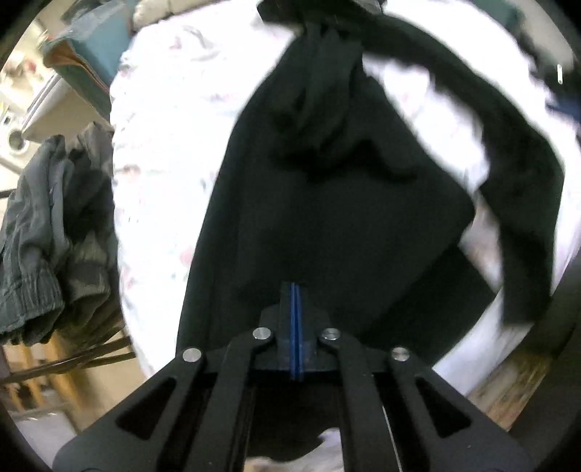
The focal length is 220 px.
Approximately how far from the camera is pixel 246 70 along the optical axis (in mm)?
262

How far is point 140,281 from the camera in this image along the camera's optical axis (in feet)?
0.624

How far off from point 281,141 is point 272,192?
5.8cm

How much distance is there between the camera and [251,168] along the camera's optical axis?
0.702 ft

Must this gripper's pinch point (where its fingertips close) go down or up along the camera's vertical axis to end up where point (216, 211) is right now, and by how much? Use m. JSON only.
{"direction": "up", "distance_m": 0.055}

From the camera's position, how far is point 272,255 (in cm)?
18.9

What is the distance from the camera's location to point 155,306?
182mm

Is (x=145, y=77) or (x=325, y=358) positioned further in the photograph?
(x=145, y=77)

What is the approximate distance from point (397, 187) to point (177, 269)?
230 mm

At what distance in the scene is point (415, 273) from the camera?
17.5 cm

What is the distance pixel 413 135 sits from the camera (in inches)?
8.34

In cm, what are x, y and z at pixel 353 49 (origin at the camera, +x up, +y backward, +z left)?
(27.1, -23.8, -9.2)

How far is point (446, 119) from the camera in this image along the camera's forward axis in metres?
0.222

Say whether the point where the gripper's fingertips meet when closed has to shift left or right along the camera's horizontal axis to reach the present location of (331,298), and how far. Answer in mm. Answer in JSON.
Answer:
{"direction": "right", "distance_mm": 34}

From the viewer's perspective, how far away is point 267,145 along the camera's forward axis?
21.8 cm

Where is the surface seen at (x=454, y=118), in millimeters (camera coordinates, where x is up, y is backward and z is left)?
(161, -221, -229)

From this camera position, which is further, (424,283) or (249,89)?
(249,89)

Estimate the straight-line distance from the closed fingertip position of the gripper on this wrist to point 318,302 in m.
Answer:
0.057

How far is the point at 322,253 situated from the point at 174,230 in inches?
5.91

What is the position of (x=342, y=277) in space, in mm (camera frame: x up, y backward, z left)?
(-37, -182, -43)

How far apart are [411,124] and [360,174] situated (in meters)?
0.111

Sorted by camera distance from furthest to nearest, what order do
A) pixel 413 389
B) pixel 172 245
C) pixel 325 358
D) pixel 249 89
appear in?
pixel 249 89
pixel 172 245
pixel 325 358
pixel 413 389

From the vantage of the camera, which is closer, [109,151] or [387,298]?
[387,298]

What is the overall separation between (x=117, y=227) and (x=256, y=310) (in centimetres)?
19.7

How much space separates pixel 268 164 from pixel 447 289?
215mm

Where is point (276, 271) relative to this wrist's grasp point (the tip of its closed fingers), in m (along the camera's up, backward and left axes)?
(0.002, -0.056, 0.012)

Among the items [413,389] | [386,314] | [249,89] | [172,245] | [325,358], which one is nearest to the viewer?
[413,389]
